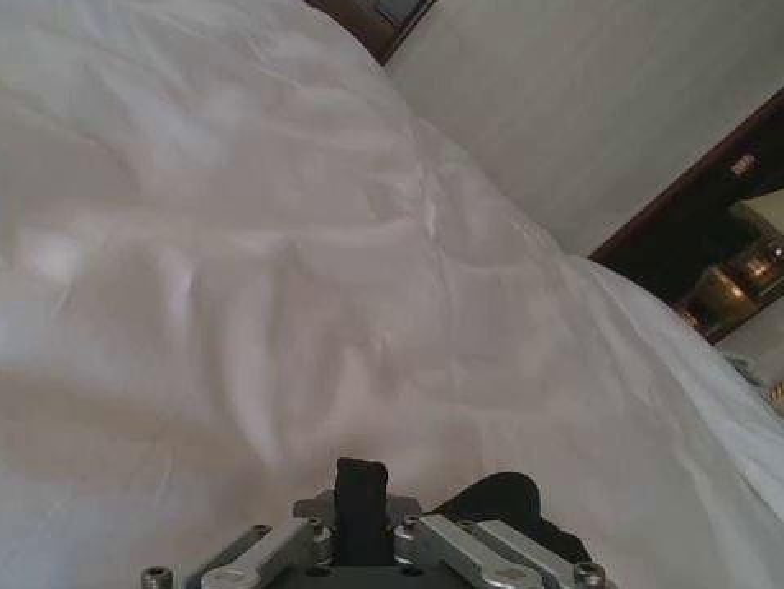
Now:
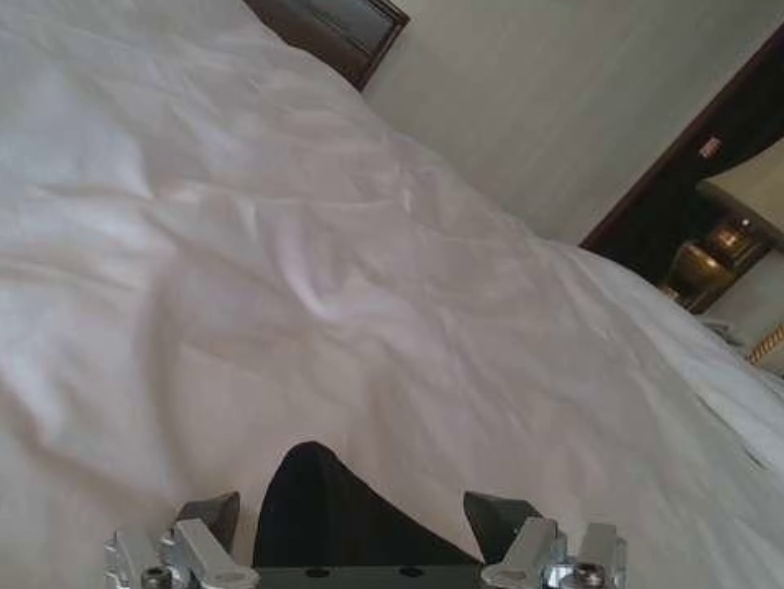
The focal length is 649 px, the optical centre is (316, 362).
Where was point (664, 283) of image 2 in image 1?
[683, 307]
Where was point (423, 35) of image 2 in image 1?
[456, 11]
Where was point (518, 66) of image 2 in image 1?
[552, 56]
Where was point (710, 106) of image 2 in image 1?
[749, 120]
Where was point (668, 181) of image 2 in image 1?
[694, 196]
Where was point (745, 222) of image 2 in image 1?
[778, 252]
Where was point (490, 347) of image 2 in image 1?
[537, 470]
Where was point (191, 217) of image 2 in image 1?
[53, 302]
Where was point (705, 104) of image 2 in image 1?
[744, 118]
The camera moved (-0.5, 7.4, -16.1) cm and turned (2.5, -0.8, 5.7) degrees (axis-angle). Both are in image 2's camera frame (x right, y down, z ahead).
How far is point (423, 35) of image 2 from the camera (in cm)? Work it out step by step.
Match in image 1: (456, 11)
Lens distortion: small
With the camera's turn undone = (456, 11) rotated by (-2.5, 0.8, -5.7) degrees = (429, 34)
Parallax in x = 429 - 423 = 6 px, too small to triangulate
Estimated depth ~ 321.7 cm
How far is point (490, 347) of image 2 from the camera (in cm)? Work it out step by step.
Match in image 1: (537, 470)
Lens distortion: small
With the camera's turn undone = (537, 470) rotated by (-2.5, 0.8, -5.7) degrees = (560, 477)
Parallax in y = 477 - 347 = 130 px
Pixels from centre = 477 - 362 = 115 px
Depth = (focal length * move down - pixels from centre * move ahead) / parallax = (649 * 7.4 - 115 * (-16.1)) / 130 = (4802.6 - (-1851.5)) / 130 = 6654.1 / 130 = 51.2 cm
